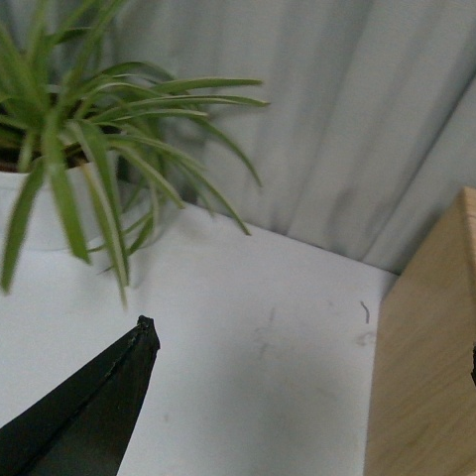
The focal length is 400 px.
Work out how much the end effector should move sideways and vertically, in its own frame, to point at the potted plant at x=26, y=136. left by 0.269 m, down by 0.039 m
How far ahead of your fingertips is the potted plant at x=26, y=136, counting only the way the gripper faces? 0.338 m
